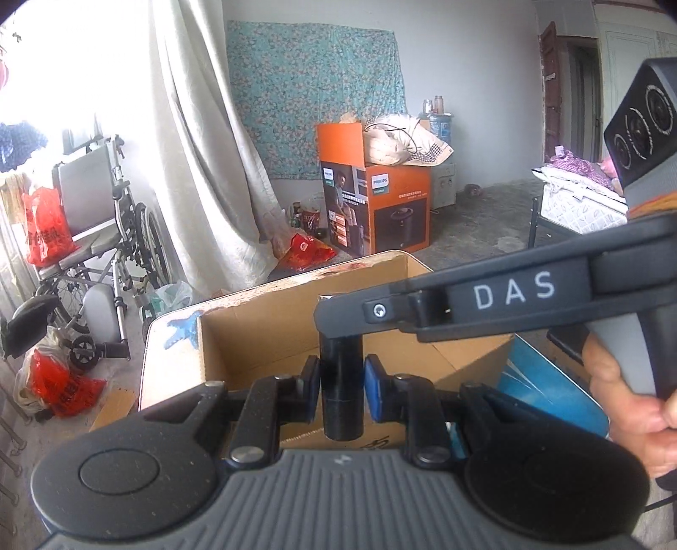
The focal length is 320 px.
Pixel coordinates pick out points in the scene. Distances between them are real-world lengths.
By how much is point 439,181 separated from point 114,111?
2.290 m

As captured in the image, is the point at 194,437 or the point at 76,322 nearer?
the point at 194,437

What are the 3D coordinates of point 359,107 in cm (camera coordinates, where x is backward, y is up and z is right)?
(-197.1, 128.8, 12.0)

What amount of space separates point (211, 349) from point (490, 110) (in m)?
3.158

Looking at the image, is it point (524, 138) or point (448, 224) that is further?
point (524, 138)

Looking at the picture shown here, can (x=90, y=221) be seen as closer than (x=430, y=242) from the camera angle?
Yes

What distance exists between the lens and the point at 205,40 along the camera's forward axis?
0.859 metres

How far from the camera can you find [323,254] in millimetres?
1731

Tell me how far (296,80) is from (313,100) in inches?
7.20

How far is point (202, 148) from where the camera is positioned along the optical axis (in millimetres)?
1077

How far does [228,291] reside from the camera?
1469mm

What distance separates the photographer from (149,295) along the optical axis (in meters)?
1.291

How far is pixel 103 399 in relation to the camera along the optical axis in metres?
0.962

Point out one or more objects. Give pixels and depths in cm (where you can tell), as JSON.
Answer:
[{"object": "black cylinder", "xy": [342, 387], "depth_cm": 12.9}, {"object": "open cardboard box", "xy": [271, 334], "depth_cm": 43.3}, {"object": "red bag", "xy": [45, 229]}, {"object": "curtain", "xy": [203, 169], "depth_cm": 114.1}, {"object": "bed", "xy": [580, 199], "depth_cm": 114.7}, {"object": "wheelchair", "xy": [106, 220], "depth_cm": 127.6}]

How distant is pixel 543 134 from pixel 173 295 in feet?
13.319

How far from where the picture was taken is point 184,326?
0.542 m

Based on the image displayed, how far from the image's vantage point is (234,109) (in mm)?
1097

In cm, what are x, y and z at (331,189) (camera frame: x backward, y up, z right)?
(-172.7, 56.5, -6.0)
